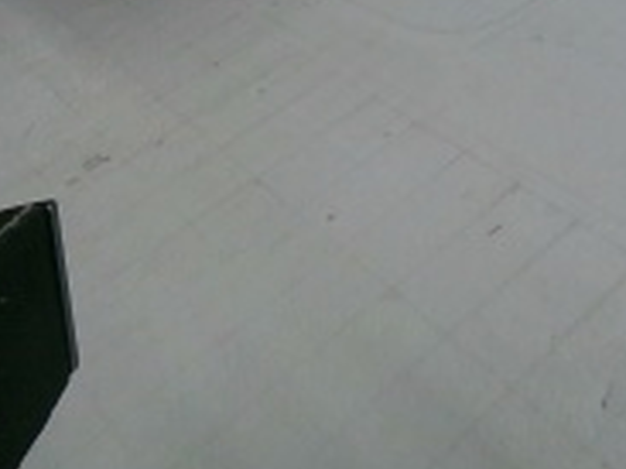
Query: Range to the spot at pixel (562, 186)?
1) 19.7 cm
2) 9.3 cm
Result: 1) 19.7 cm
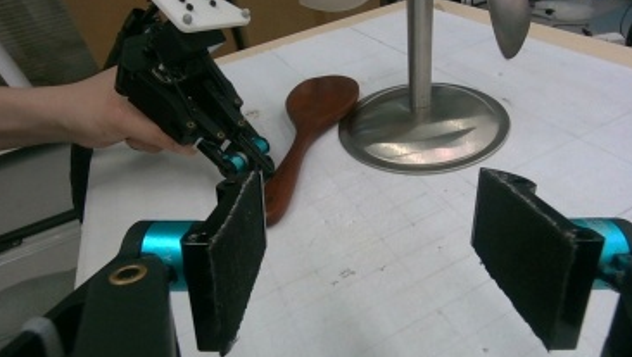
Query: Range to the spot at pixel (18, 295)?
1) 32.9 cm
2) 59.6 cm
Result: 1) 32.9 cm
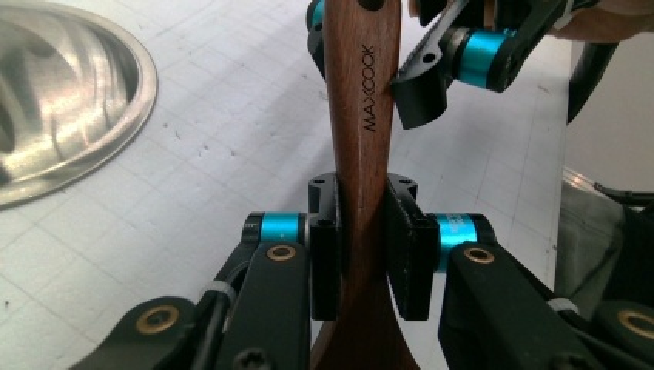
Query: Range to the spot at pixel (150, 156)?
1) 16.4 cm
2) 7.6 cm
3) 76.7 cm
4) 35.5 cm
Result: 1) 16.4 cm
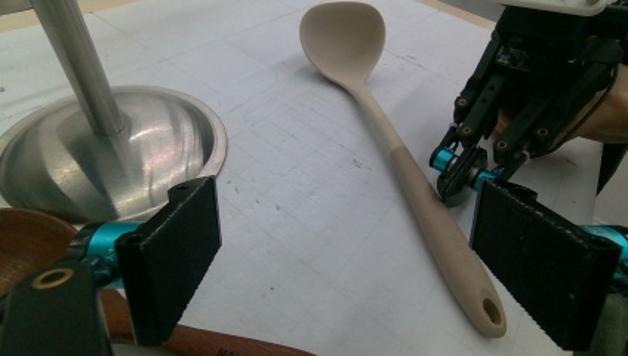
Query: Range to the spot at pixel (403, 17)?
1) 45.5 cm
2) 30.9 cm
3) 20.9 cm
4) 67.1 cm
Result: 1) 45.5 cm
